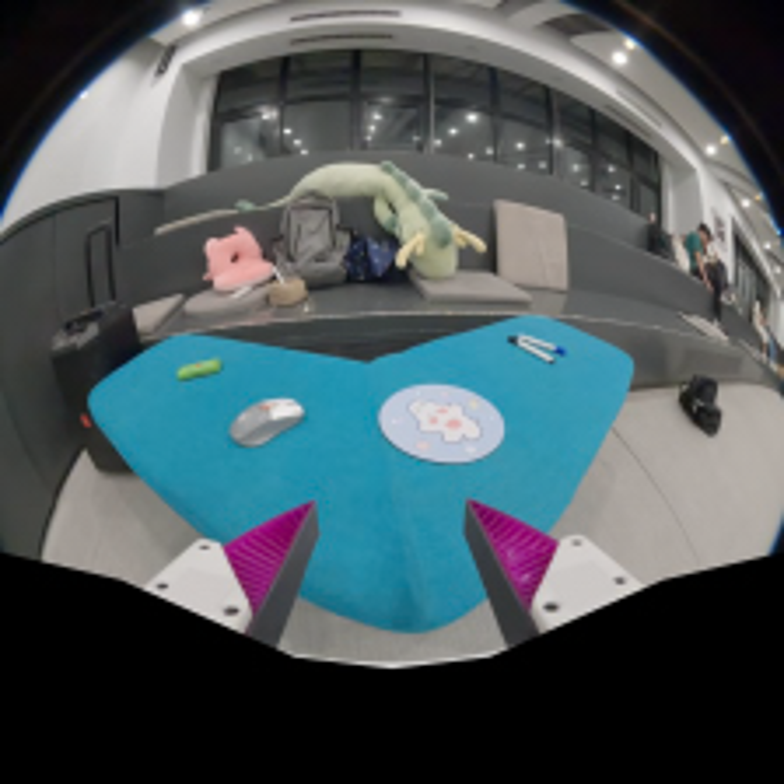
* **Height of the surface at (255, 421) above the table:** 1.2 inches.
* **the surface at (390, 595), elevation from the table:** 0.0 inches.
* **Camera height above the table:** 11.9 inches.
